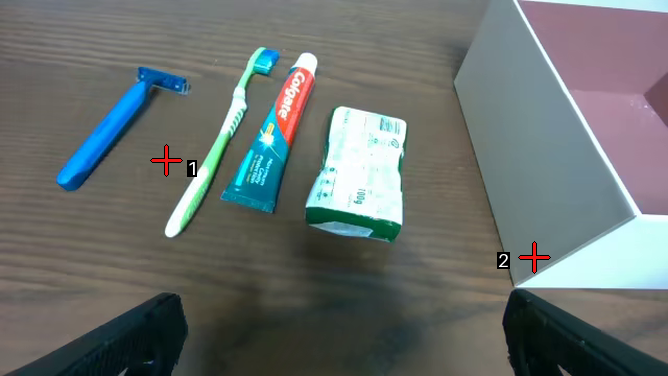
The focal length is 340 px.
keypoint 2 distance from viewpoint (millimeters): 186
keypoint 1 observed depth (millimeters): 235
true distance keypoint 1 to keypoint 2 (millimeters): 241
